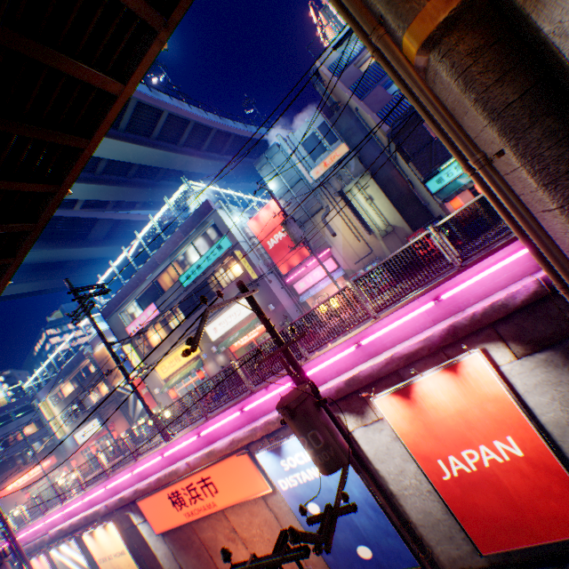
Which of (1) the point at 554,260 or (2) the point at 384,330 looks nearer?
(1) the point at 554,260

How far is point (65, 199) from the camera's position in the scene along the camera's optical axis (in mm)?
29031

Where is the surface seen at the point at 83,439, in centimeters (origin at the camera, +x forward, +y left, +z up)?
(3678, 2603, -2006)

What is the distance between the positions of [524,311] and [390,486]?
19.3 ft

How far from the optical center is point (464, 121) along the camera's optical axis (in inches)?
187

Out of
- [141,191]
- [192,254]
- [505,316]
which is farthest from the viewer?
[141,191]

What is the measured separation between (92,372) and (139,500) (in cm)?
2929

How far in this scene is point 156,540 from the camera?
40.4 ft

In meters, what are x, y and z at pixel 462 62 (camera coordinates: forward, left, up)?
(4.12, -2.58, 3.21)

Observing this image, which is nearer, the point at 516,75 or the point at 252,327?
the point at 516,75

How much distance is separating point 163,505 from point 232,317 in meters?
12.4

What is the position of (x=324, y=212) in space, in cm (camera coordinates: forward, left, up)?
(1984, -282, 505)

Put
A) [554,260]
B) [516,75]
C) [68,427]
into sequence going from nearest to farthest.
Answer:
[516,75] → [554,260] → [68,427]

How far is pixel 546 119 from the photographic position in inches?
152

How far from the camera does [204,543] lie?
36.8 feet

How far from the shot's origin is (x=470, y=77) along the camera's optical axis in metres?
4.12

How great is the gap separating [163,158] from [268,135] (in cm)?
1879

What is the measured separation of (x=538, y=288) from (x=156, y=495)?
14.6 m

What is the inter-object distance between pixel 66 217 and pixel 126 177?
8.77 metres

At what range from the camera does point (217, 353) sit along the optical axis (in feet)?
72.7

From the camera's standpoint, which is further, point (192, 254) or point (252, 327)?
point (192, 254)

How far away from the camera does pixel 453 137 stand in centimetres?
457

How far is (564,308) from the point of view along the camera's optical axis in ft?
19.5
